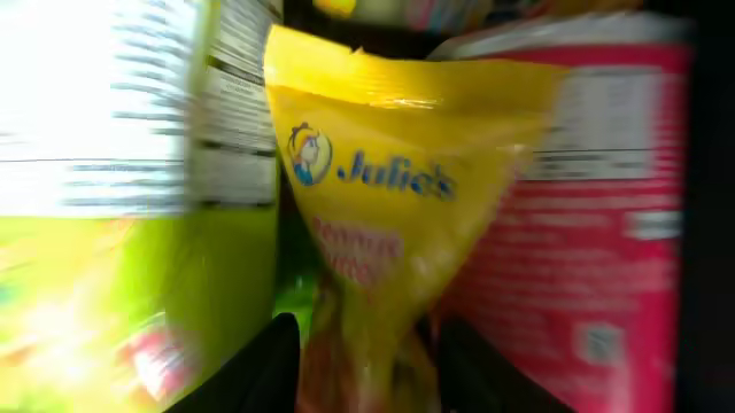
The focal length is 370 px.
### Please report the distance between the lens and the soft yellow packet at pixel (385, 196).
roughly 0.087 m

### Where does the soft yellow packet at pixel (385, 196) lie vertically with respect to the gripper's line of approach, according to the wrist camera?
up 0.037 m

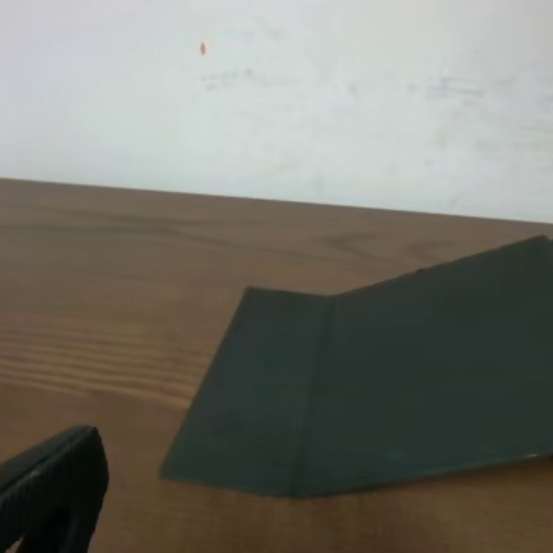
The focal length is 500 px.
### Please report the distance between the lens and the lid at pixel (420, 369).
roughly 0.334 m

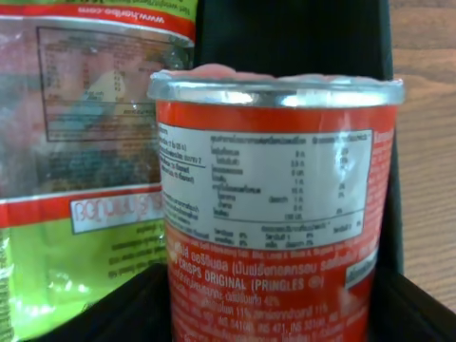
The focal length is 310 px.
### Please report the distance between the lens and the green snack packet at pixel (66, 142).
roughly 0.113 m

